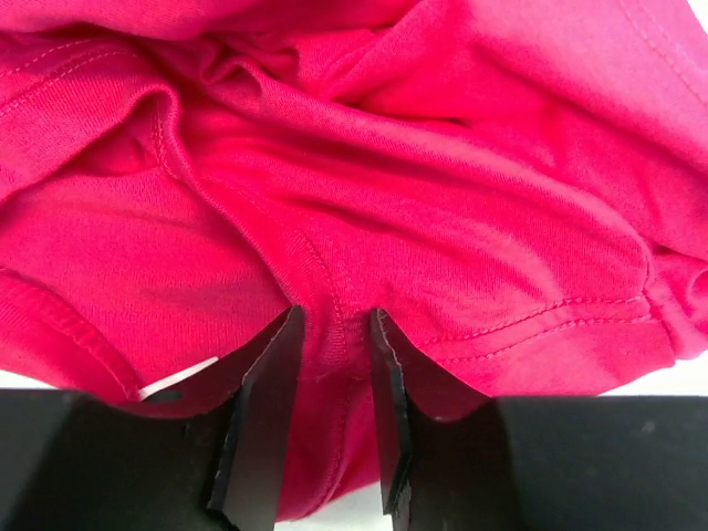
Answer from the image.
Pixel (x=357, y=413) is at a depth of 0.14 m.
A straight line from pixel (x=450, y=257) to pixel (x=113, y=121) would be 0.11 m long.
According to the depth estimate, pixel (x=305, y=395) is 0.14 m from the camera.
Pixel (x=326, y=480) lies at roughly 0.14 m from the camera.
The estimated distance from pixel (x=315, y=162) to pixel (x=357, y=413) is 0.08 m.
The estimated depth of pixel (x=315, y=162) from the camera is 0.13 m.
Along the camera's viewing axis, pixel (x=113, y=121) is 0.12 m out.
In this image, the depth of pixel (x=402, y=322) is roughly 0.14 m.
